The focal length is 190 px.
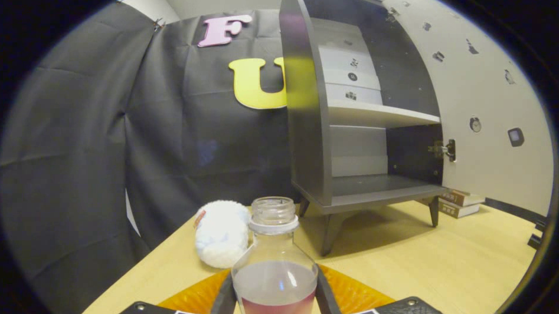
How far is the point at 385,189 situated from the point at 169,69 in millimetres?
1054

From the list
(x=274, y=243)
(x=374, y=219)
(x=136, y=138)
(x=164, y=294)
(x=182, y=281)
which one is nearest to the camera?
(x=274, y=243)

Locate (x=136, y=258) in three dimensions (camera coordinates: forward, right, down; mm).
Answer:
(533, -643, 482)

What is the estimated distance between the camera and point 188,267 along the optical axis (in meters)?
0.304

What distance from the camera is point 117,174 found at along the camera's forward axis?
0.572 metres

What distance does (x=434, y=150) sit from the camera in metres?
0.409

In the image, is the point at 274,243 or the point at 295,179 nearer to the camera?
the point at 274,243

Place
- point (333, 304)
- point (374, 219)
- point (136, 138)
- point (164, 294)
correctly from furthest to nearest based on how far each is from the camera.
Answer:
point (136, 138)
point (374, 219)
point (164, 294)
point (333, 304)

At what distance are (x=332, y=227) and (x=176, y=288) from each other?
1.152 ft

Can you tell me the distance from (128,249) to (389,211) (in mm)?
1073

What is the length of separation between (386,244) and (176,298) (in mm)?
475

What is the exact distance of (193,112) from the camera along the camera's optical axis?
2.430ft

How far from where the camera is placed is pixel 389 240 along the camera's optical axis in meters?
0.388

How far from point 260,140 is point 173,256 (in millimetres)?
571

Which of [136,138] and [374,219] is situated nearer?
[374,219]

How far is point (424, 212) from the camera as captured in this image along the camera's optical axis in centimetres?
51.3

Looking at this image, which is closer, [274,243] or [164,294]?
[274,243]

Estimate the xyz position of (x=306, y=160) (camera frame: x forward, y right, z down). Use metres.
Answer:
(0.448, 0.065, 0.009)

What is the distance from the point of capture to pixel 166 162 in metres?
0.722

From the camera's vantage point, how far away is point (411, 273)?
23.5 centimetres

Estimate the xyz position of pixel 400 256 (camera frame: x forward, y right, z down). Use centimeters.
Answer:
(30.4, 28.0, 24.2)

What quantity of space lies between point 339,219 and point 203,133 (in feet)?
2.107

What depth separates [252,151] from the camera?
30.02 inches
